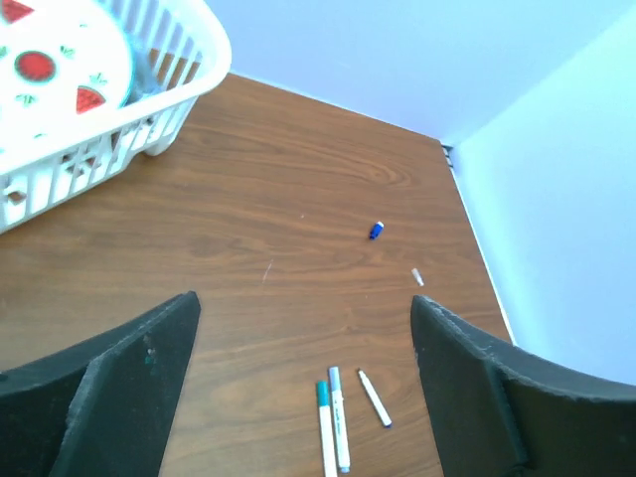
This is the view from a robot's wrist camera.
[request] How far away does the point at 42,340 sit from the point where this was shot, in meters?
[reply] ~0.361 m
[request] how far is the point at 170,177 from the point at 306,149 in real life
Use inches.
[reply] ~9.9 in
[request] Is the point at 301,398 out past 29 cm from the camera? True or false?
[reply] true
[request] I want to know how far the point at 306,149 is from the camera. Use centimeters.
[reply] ~67.5 cm
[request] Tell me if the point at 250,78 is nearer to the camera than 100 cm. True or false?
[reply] true
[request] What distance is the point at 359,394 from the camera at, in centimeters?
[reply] ~52.4 cm
